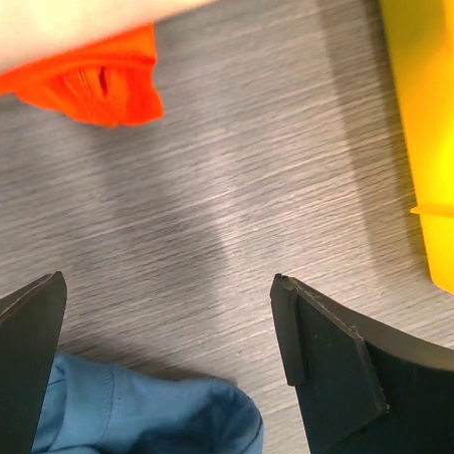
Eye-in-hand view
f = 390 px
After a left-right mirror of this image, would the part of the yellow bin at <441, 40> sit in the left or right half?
left
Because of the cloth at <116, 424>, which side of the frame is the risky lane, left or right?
left
